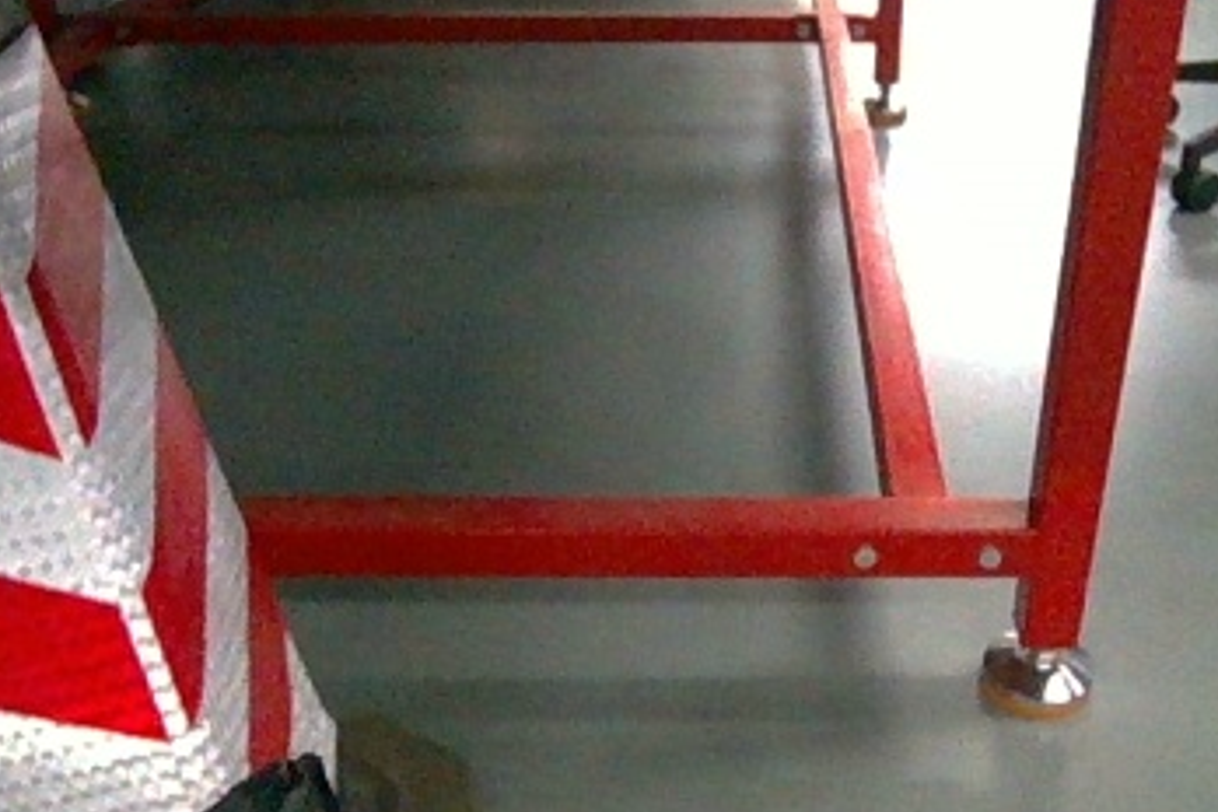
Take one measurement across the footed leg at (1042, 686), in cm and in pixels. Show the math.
Actual span ≈ 7.5 cm
Endpoints: (980, 667), (1087, 700)
Span in the image = √((1087 − 980)² + (700 − 667)²) = 112 px
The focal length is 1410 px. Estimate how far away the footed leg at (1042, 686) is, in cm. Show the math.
Distance from the camera = focal length × actual span ÷ span in the image = 1410 × 7.5 ÷ 112 = 94.4 cm
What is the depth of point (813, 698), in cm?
97.5
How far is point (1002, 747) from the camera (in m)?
0.935
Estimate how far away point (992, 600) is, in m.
1.069
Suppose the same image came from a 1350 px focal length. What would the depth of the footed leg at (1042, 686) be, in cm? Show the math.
Distance from the camera = focal length × actual span ÷ span in the image = 1350 × 7.5 ÷ 112 = 90.4 cm
